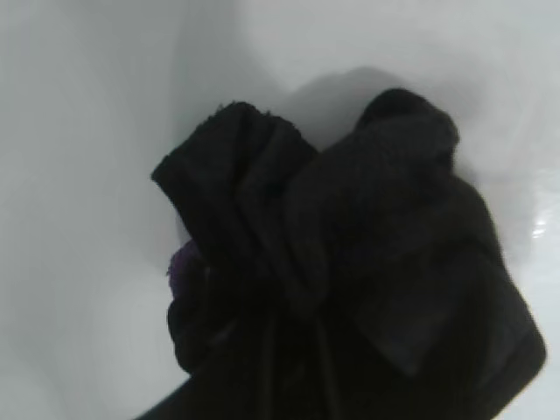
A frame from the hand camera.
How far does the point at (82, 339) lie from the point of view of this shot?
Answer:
The distance from the camera to the point at (82, 339) is 18.1 centimeters.
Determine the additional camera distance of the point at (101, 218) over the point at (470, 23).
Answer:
Seen from the camera, the point at (101, 218) lies further off than the point at (470, 23) by about 3.7 centimeters.
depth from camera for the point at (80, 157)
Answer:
From where the picture was taken, the point at (80, 157) is about 16.1 centimeters away.
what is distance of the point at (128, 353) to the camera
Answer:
The distance from the camera to the point at (128, 353) is 17.7 centimeters.
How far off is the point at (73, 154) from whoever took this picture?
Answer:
The depth at the point at (73, 154) is 16.1 centimeters.
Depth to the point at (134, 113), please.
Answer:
Measured from the camera, the point at (134, 113) is 15.3 centimeters away.
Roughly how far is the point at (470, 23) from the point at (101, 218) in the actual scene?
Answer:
The estimated distance from the point at (101, 218) to the point at (470, 23) is 13.8 centimeters.
